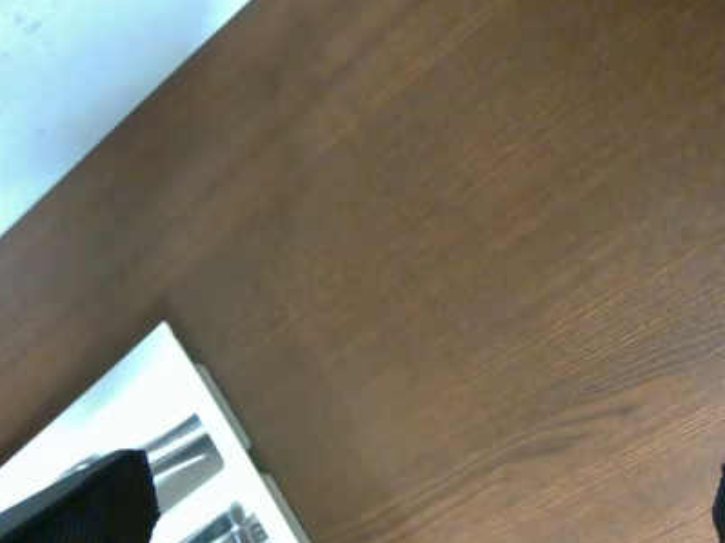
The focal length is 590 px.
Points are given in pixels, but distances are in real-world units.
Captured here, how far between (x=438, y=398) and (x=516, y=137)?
19.1 centimetres

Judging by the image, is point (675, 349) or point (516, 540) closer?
point (675, 349)

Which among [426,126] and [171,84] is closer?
[426,126]

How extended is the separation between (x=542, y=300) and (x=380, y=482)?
177mm

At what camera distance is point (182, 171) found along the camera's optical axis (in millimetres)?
515

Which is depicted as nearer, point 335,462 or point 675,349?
point 675,349

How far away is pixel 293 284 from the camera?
1.531 feet

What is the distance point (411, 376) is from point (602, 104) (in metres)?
0.23

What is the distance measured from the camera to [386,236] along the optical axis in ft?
1.43

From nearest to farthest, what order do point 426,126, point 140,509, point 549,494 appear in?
point 140,509, point 549,494, point 426,126

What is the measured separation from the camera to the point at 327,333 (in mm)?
453

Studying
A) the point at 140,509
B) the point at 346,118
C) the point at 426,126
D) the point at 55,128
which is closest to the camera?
the point at 140,509

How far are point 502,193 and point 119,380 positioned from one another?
319mm

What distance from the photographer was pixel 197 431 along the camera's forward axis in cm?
49.2

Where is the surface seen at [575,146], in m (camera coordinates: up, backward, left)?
(0.084, -0.379, -0.142)

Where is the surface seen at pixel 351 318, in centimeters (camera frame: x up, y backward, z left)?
(-3.5, -44.5, 0.7)

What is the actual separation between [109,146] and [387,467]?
14.59 inches

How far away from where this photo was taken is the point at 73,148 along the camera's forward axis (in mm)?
547

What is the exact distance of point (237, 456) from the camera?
0.43 m

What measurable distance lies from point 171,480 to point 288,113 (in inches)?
12.30

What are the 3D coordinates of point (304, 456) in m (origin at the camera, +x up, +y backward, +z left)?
(-0.141, -0.459, 0.043)

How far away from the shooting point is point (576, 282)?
37.6 centimetres

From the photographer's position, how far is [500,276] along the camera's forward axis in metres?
0.40
